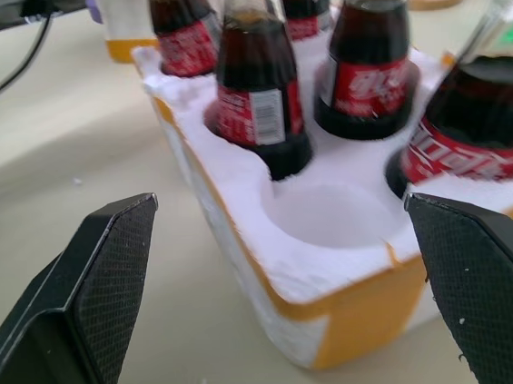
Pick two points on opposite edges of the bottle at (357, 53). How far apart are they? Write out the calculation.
Physical span: about 4.2 cm
Endpoints: (329, 53), (408, 53)
Span in pixels = 408 - 329 = 79 px
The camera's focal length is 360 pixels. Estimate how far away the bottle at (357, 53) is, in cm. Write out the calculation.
Distance = focal length * physical span / span in pixels = 360 * 4.2 / 79 = 19.1 cm
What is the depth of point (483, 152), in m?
0.150
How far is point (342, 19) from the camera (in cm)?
19.8
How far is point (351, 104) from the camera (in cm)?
21.3
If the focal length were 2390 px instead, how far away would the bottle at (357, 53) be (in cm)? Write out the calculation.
Distance = focal length * physical span / span in pixels = 2390 * 4.2 / 79 = 127.1 cm
